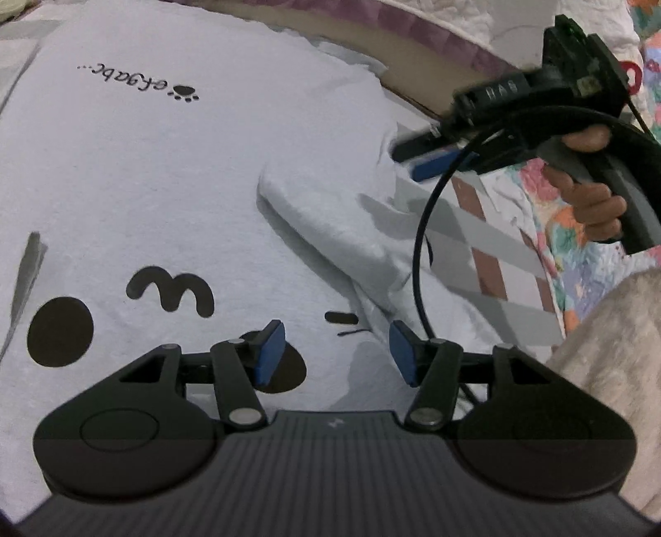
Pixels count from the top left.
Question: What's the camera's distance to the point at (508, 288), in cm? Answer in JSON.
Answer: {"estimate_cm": 39.1}

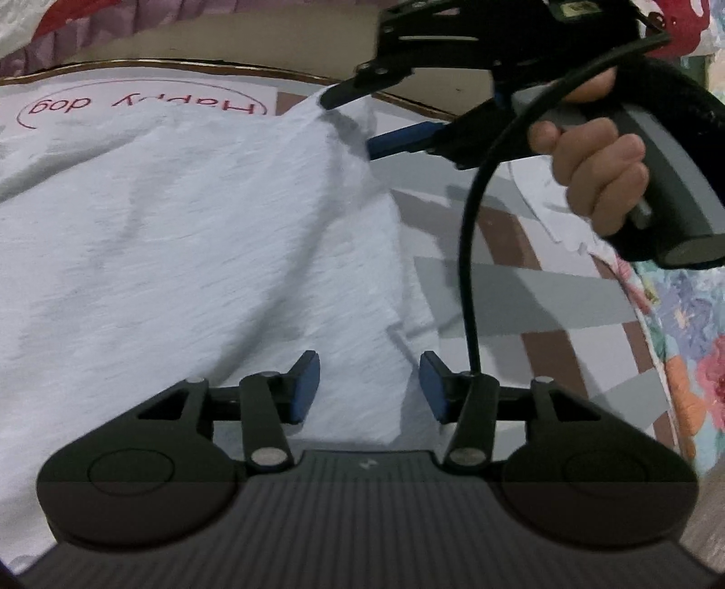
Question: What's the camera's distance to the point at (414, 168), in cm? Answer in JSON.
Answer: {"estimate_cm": 31.2}

